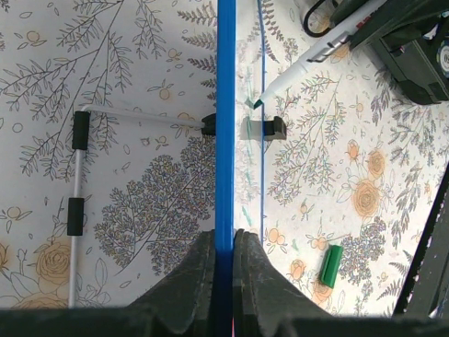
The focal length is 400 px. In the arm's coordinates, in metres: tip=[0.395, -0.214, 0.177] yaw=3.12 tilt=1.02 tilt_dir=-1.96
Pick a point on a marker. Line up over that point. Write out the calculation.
Marker: pixel (335, 40)
Going straight down, the gripper lands at: (120, 225)
Error right in the picture ≈ 0.072 m
Error up in the picture ≈ 0.101 m
Picture right, in the arm's axes = (cos(yaw), sin(yaw)) = (cos(3.12), sin(3.12)) = (-1.000, 0.022)
Picture up, in the arm's axes = (-sin(yaw), cos(yaw)) = (-0.022, -1.000)
Move = error right · picture right + error up · picture up = 0.072 · (-1.000, 0.022) + 0.101 · (-0.022, -1.000) = (-0.074, -0.099) m
Goal = tip + move = (0.395, -0.214) + (-0.074, -0.099) = (0.321, -0.313) m
Length of the move = √((-0.074)² + (-0.099)²) = 0.124 m
Lined up already (within 0.02 m)? 0.124 ≥ 0.02, so no
